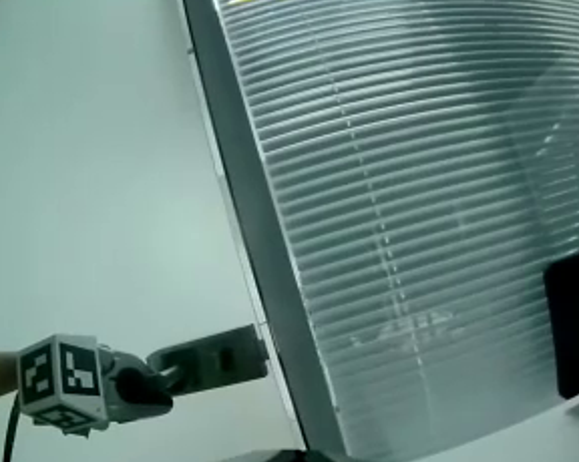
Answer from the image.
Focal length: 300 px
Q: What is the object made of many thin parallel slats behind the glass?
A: It is a set of window blinds.
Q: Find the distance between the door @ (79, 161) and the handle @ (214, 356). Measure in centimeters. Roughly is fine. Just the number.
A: 45
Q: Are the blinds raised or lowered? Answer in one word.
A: Lowered
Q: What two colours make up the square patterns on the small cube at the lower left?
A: The square patterns on the cube are black and white.
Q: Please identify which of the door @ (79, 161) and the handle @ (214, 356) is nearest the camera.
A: handle
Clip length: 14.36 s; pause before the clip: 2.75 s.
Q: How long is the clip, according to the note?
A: The clip is 14.36 s long.
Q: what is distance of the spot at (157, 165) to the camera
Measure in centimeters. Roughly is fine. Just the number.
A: 50
